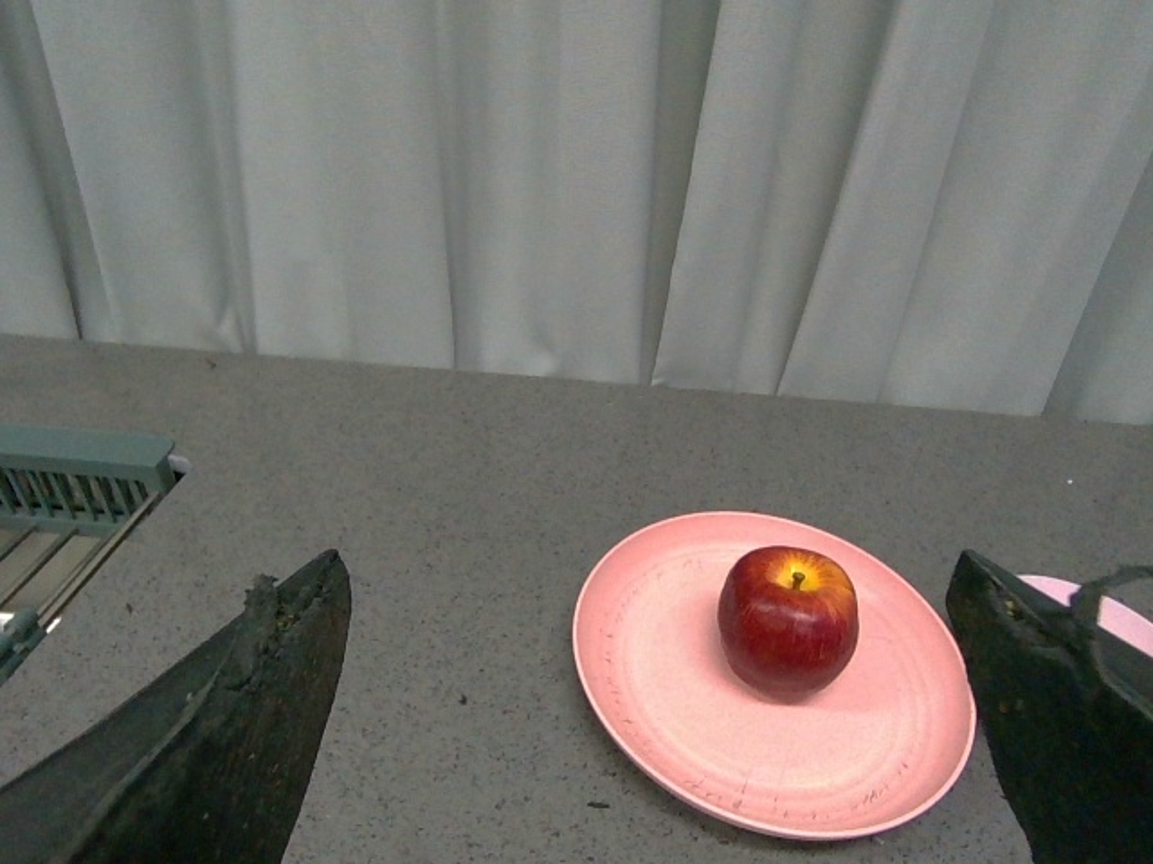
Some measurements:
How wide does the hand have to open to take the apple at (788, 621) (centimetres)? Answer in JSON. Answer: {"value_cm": 7.3}
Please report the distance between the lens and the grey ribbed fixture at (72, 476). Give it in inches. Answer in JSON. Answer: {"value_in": 23.7}
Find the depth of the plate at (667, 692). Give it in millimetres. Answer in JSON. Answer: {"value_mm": 414}
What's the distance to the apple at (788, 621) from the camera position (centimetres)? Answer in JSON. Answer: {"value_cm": 37.8}
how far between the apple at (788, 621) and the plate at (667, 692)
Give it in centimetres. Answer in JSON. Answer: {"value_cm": 8.5}
